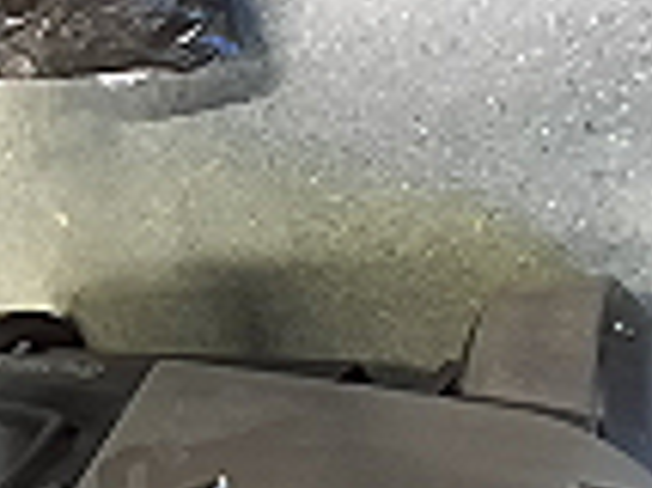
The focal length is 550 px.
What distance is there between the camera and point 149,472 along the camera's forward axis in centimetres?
19.8

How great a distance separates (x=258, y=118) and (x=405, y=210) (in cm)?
13.5

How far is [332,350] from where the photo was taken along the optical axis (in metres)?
0.424

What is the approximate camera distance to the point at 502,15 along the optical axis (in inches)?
11.88

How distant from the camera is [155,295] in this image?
1.770 feet

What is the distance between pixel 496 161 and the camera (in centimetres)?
32.1

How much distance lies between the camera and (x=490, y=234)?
333 mm

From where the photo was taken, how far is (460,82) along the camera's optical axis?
0.323 m

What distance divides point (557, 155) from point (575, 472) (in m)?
0.193

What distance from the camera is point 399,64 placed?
34.2 cm

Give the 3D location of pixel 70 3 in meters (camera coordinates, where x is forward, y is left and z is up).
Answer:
(0.359, 0.167, 0.158)

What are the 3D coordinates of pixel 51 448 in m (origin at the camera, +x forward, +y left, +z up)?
(0.247, 0.124, -0.093)

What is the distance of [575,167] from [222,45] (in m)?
0.253

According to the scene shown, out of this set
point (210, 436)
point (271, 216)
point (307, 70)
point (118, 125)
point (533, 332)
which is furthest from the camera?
point (118, 125)

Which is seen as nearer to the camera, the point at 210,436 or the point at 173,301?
the point at 210,436

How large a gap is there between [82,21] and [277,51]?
0.131m

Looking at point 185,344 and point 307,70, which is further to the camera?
point 185,344

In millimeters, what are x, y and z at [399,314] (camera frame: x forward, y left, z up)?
(382, -51, -49)

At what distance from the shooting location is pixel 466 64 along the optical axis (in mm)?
318

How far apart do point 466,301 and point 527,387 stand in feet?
0.449

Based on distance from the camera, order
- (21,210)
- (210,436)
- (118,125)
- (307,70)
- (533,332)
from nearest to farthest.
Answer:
(210,436) < (533,332) < (307,70) < (118,125) < (21,210)

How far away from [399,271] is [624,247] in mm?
137

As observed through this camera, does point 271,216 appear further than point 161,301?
No
